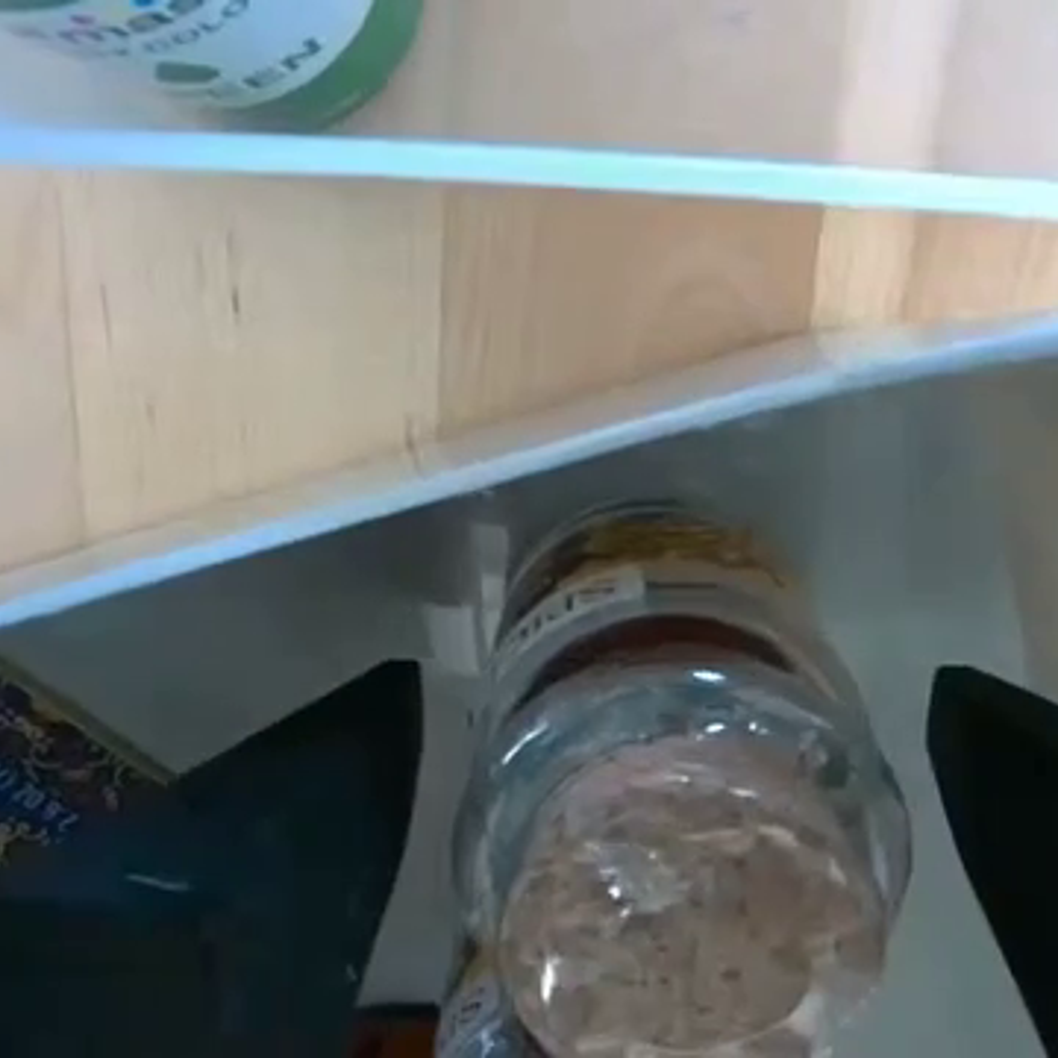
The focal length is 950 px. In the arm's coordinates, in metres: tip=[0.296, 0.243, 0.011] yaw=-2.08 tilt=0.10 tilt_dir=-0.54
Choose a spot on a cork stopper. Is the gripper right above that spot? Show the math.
Cork stopper: pixel (697, 921)
Where the gripper would land: (672, 704)
Gap right in the picture ≈ -0.001 m
Gap up in the picture ≈ 0.000 m
Picture right, in the arm's axes = (cos(yaw), sin(yaw)) = (cos(-2.08), sin(-2.08)) = (-0.487, -0.873)
Picture up, in the arm's axes = (-sin(yaw), cos(yaw)) = (0.873, -0.487)
Move = gap right × picture right + gap up × picture up = -0.001 × (-0.487, -0.873) + 0.000 × (0.873, -0.487) = (0.000, 0.001) m
New position = tip + move = (0.296, 0.243) + (0.000, 0.001) = (0.296, 0.244) m
Distance to move = √(0.000² + 0.001²) = 0.001 m
Lined up (within 0.02 m)? 0.001 < 0.02, so yes
